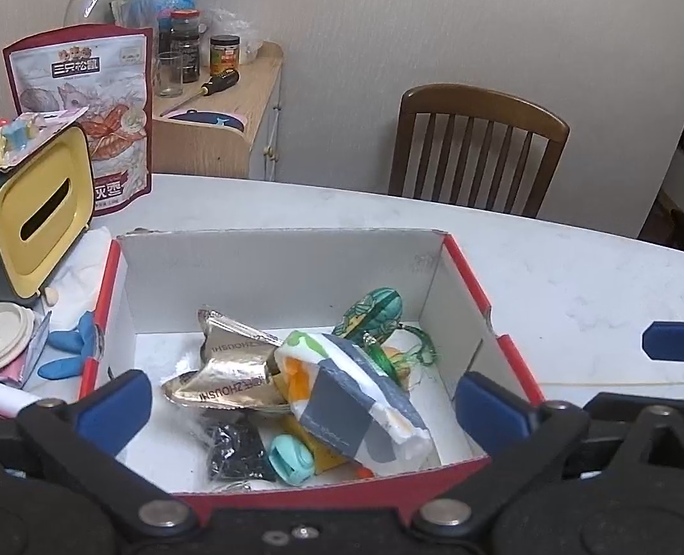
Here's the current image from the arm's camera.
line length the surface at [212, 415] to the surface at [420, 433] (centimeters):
15.0
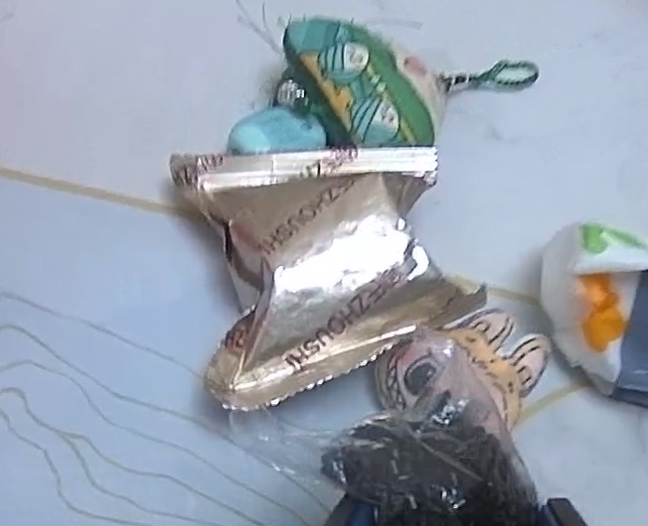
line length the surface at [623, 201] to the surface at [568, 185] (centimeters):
3.2
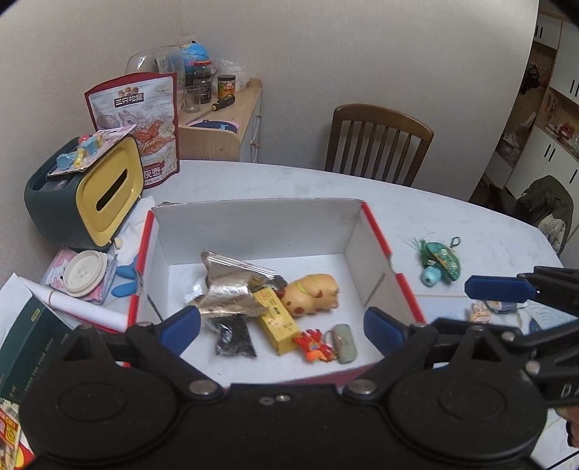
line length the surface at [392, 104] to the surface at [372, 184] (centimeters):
69.8
